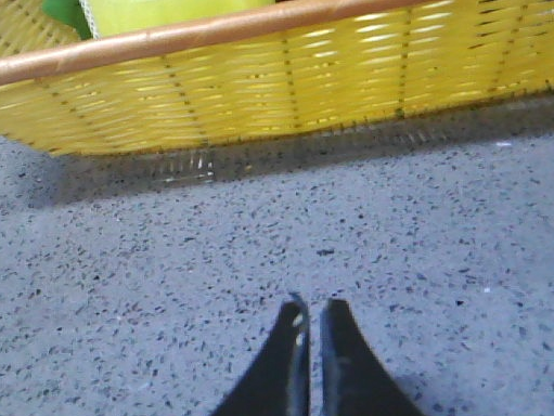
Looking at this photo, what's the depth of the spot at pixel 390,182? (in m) Somewhere near 0.217 m.
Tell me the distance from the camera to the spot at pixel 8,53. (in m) That's 0.292 m.
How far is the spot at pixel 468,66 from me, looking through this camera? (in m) About 0.215 m.
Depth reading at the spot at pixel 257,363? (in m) 0.088 m.
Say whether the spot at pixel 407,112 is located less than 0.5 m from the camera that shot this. Yep.
